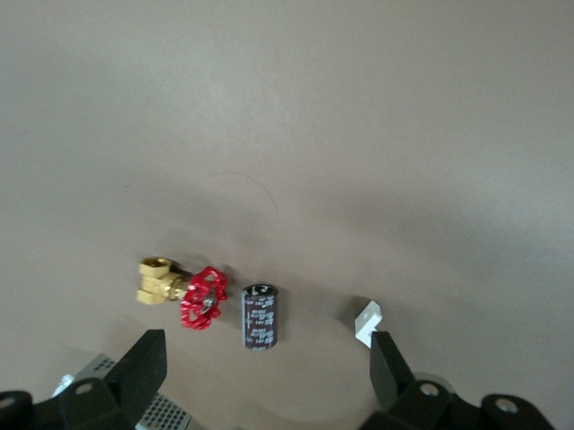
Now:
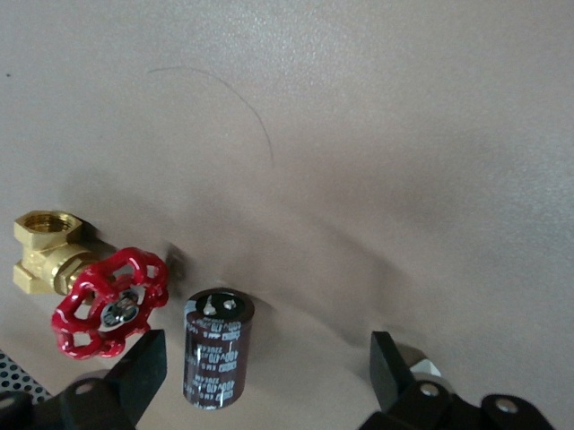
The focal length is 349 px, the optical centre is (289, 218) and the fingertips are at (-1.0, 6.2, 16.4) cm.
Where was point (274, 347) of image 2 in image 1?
[291, 313]
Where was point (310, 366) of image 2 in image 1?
[313, 320]
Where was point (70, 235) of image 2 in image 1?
[169, 267]
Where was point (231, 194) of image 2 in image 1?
[256, 231]
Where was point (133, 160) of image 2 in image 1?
[200, 221]
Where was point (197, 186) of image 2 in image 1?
[237, 230]
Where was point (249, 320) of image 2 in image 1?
[276, 295]
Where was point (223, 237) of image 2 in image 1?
[254, 255]
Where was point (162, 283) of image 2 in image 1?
[225, 285]
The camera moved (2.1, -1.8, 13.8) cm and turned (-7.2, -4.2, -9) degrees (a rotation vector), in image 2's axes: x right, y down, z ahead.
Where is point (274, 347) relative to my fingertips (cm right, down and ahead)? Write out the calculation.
Match in image 1: (291, 313)
Lens distortion: small
With the camera's turn undone = (291, 313) rotated by (7.2, 4.2, 9) degrees = (305, 269)
Parallax in y = 269 − 347 = -78 px
Pixels from centre = 269 − 218 = 51 px
Depth = (focal length × move down − pixels from centre × move ahead) ÷ parallax = (349 × (-1.8) − 51 × 13.8) ÷ (-78) = (-628.2 − 703.8) ÷ (-78) = -1332 ÷ (-78) = 17.1 cm
Right of the camera = (x − centre x) × depth ÷ focal length = (274 − 289) × 17.1 ÷ 349 = -0.7 cm
Down from the camera = (y − centre y) × depth ÷ focal length = (347 − 218) × 17.1 ÷ 349 = 6.3 cm
Offset = (right, down, depth) − fingertips = (-0.7, 6.3, 17.1) − (-1.0, 6.2, 16.4) = (0.3, 0.1, 0.7) cm
Is that point where the fingertips would close? maybe
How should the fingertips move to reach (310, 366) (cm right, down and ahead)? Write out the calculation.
Match in image 1: (313, 320)
Lens distortion: small
With the camera's turn undone = (313, 320) rotated by (7.2, 4.2, 9) degrees = (325, 279)
Parallax in y = 279 − 366 = -87 px
Pixels from centre = 279 − 218 = 61 px
Depth = (focal length × move down − pixels from centre × move ahead) ÷ parallax = (349 × (-1.8) − 61 × 13.8) ÷ (-87) = (-628.2 − 841.8) ÷ (-87) = -1470 ÷ (-87) = 16.9 cm
Right of the camera = (x − centre x) × depth ÷ focal length = (310 − 289) × 16.9 ÷ 349 = 1.0 cm
Down from the camera = (y − centre y) × depth ÷ focal length = (366 − 218) × 16.9 ÷ 349 = 7.2 cm
Offset = (right, down, depth) − fingertips = (1.0, 7.2, 16.9) − (-1.0, 6.2, 16.4) = (2.0, 1.0, 0.5) cm
Is that point where the fingertips would close? maybe
